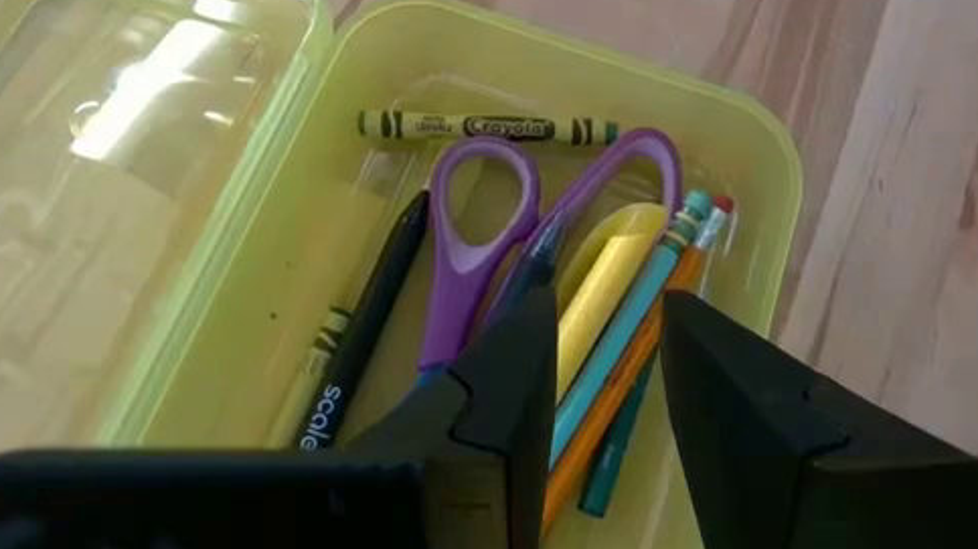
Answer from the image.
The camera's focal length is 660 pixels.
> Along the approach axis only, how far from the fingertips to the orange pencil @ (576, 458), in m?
About 0.049 metres.
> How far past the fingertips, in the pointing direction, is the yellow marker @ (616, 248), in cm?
About 7.3 centimetres.
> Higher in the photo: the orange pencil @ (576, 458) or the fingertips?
The fingertips.
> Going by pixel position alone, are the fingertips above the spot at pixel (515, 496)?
Yes.
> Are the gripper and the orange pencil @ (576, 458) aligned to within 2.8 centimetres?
No.
